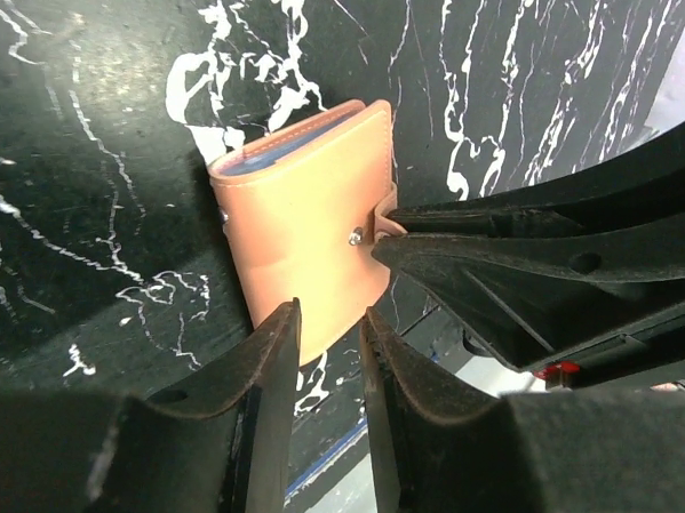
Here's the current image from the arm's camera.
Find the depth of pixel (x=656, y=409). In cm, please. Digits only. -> 3.3
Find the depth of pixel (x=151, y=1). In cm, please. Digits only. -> 11.4
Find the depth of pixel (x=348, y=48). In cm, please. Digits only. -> 16.7
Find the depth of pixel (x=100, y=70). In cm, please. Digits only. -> 11.3
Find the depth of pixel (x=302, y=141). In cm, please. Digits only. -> 15.1
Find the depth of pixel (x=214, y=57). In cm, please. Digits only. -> 13.3
